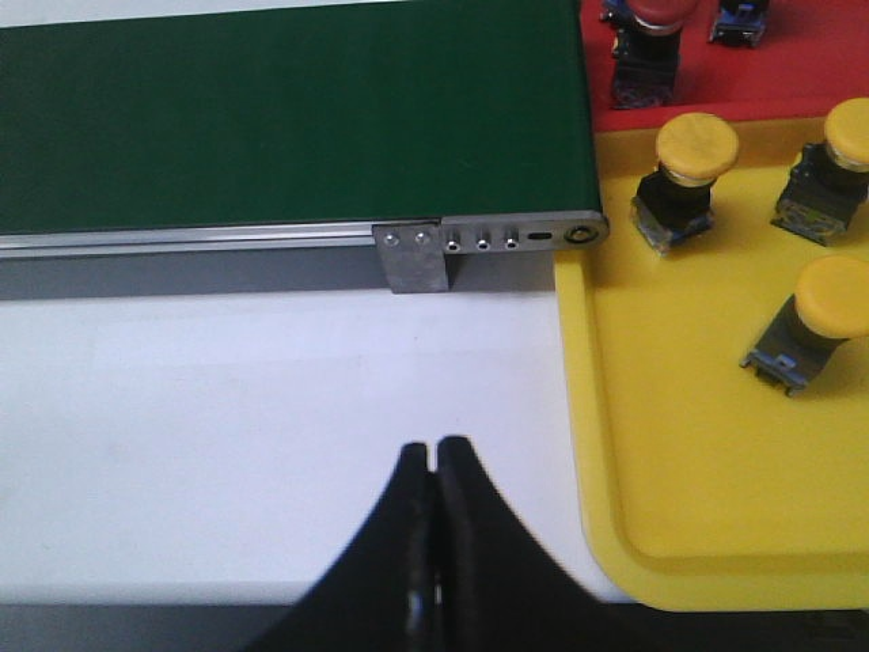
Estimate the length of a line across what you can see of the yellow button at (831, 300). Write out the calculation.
True span ≈ 3.5 cm
Edges: (831, 256), (831, 337)
Span in the image = 337 - 256 = 81 px
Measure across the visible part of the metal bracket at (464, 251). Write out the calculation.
True span ≈ 11.5 cm
Edges: (380, 260), (605, 238)
Span in the image = √((605 - 380)² + (260 - 238)²) = 226 px
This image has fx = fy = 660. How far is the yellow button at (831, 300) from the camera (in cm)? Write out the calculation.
Distance from the camera = focal length · true span / span in the image = 660 · 3.5 / 81 = 28.5 cm
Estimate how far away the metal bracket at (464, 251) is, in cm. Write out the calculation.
Distance from the camera = focal length · true span / span in the image = 660 · 11.5 / 226 = 33.6 cm
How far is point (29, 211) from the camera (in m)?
0.347
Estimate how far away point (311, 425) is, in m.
0.356
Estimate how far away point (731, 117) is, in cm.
37.6
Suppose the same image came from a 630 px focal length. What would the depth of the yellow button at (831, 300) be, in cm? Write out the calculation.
Distance from the camera = focal length · true span / span in the image = 630 · 3.5 / 81 = 27.2 cm
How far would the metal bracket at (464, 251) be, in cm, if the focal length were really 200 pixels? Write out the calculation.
Distance from the camera = focal length · true span / span in the image = 200 · 11.5 / 226 = 10.2 cm
